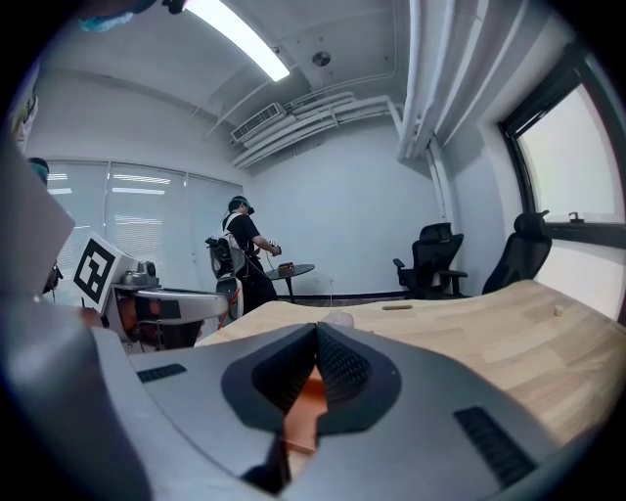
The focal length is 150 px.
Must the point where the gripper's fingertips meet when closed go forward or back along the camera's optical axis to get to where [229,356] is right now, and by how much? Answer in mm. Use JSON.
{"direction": "back", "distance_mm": 41}

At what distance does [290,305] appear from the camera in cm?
75.2

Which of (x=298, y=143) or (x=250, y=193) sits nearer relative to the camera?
(x=298, y=143)

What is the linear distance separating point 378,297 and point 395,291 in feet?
0.922

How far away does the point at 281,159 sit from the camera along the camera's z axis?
96.94 inches

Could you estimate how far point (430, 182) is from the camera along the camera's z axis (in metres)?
1.621

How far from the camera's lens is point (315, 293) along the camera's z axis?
2496 mm

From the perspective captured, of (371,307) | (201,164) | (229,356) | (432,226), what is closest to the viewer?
(229,356)

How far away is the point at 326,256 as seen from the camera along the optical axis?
7.686 ft

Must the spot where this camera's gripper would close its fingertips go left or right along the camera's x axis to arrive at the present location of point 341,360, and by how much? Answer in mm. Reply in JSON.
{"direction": "right", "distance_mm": 23}

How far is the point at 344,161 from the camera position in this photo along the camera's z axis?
2.048 m

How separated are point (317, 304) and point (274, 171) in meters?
2.502

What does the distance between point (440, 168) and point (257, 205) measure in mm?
2942

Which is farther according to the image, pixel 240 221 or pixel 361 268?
pixel 361 268

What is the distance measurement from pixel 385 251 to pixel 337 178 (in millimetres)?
1308

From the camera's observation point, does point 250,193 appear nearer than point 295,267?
No

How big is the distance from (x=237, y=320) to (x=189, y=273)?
161.7cm

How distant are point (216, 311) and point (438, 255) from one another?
5.120 feet

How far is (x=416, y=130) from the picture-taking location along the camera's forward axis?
1.241 meters

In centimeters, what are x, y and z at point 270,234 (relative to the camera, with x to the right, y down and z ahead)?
(-84.5, -30.8, 270.1)

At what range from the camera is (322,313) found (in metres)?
0.617

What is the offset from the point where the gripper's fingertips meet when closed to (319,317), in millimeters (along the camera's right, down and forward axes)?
(23, 226, 479)

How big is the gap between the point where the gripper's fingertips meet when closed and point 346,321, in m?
0.197

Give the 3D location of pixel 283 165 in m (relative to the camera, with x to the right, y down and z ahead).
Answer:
(-0.590, -1.555, 2.460)

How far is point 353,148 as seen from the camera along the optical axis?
1969mm

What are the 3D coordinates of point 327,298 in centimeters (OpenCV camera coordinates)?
(19.8, 81.1, 240.9)

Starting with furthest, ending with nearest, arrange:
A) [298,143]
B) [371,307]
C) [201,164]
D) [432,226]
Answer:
[298,143], [201,164], [432,226], [371,307]
